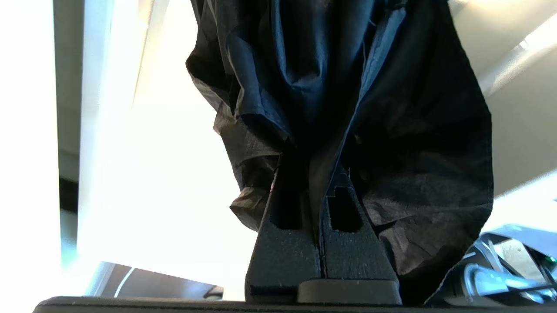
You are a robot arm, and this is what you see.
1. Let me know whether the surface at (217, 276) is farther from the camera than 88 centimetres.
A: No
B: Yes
A
